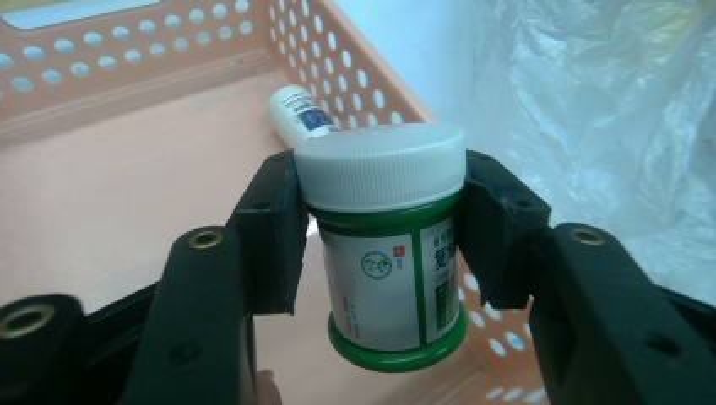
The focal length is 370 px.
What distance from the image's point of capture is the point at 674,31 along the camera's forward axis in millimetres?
345

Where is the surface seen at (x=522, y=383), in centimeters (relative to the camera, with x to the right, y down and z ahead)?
(6.8, 7.5, 15.1)

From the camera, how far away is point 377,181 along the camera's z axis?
0.075m

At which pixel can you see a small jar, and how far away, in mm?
(390, 253), 81 mm

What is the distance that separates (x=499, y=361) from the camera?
6.81 inches

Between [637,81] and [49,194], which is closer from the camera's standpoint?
[49,194]

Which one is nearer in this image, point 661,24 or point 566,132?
point 566,132

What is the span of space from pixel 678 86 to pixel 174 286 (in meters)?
0.407

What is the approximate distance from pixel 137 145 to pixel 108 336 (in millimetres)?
193

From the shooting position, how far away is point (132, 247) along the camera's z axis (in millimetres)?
195

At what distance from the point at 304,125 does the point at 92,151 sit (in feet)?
0.428

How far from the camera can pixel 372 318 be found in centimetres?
8.8

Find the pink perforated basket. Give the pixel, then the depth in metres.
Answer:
(152, 203), 0.207 metres

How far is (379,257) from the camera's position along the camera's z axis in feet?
0.270

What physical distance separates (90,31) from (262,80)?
0.329 ft

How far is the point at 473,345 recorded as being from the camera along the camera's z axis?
0.187 m

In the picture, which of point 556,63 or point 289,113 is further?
point 556,63

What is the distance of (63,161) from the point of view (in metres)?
0.213

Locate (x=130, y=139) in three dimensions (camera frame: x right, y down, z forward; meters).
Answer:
(-0.141, -0.040, 0.225)
